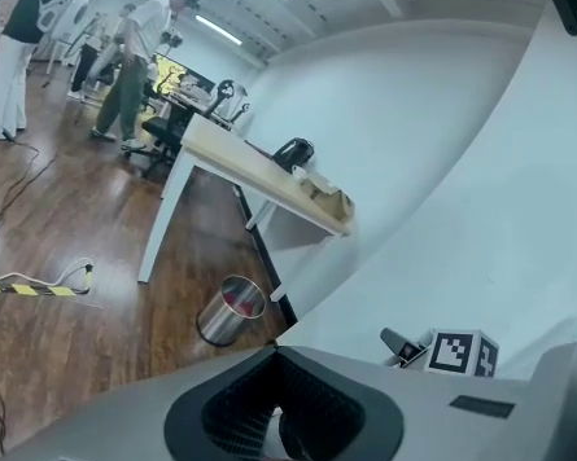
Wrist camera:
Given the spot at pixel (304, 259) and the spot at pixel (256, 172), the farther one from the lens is the spot at pixel (304, 259).
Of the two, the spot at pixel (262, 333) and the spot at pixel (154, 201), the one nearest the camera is the spot at pixel (262, 333).
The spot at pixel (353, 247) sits 114 cm from the camera.
